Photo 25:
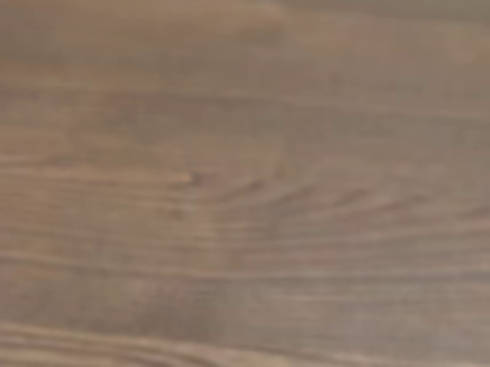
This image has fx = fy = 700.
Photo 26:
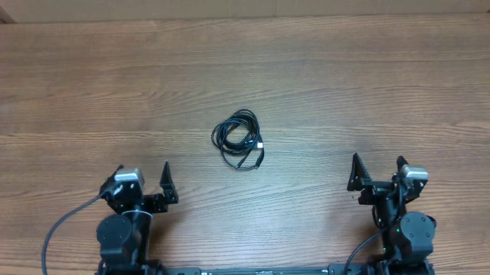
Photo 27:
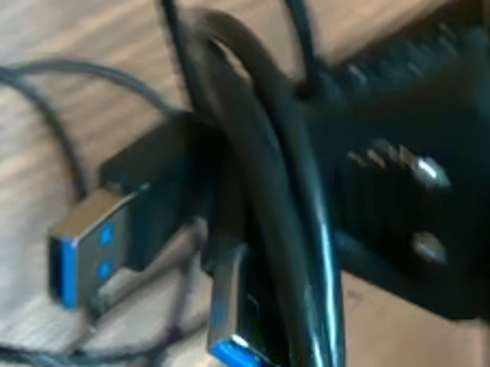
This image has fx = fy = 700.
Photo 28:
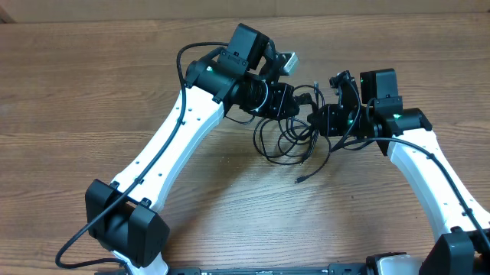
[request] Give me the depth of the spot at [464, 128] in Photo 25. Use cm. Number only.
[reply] 46.5
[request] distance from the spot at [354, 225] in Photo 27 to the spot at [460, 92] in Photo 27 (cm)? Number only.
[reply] 4.4
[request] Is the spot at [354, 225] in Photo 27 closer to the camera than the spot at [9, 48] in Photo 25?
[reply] yes
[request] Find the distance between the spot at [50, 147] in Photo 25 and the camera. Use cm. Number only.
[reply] 44.3
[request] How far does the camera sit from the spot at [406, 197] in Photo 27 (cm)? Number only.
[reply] 14.8
